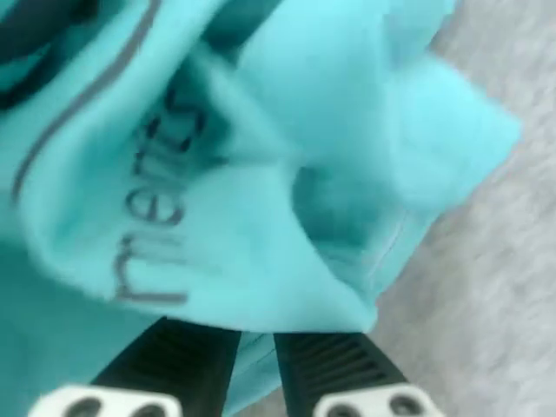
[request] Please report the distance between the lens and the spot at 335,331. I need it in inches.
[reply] around 3.8 inches
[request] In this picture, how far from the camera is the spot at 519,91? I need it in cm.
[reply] around 14.5 centimeters
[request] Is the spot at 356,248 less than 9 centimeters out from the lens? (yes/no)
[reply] no
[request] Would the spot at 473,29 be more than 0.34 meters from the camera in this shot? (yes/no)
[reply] no
